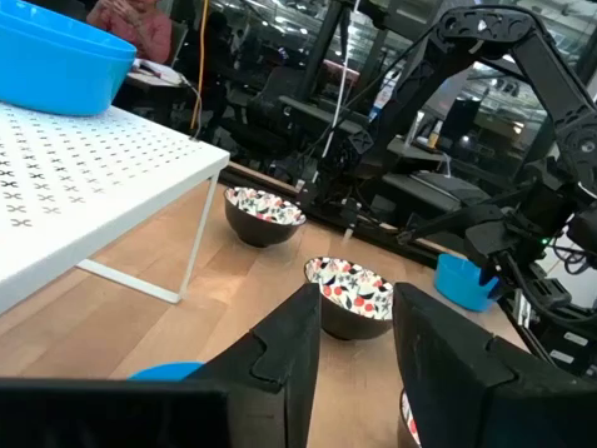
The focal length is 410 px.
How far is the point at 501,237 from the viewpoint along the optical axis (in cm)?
52.5

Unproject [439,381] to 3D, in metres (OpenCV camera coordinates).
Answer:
(0.025, 0.028, 0.071)

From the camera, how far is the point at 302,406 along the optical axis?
0.075 m

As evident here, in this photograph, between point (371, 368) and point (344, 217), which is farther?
point (344, 217)

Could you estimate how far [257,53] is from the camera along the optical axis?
9.982 feet

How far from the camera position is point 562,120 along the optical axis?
1.582 feet

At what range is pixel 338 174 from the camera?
2.383ft

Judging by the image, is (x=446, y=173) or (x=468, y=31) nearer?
(x=468, y=31)

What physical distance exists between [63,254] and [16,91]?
0.160 m

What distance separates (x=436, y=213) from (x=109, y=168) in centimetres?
99.4

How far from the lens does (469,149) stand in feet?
10.495

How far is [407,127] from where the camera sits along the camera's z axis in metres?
0.685

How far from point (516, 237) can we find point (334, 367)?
30.5cm

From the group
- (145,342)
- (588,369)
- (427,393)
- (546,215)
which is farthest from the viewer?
(588,369)

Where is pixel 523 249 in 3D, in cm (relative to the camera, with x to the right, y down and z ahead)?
(29.5, 3.4, 51.9)

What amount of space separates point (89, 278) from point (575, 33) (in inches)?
137.32

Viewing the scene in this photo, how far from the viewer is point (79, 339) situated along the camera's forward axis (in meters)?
0.311

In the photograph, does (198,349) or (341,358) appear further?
(341,358)

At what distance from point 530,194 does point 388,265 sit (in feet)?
0.863

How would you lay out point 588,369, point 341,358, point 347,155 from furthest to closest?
point 588,369 > point 347,155 > point 341,358

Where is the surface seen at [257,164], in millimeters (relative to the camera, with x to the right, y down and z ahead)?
(-283, -409, 2814)

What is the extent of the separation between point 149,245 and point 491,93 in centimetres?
325.1

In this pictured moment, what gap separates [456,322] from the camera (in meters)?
0.077
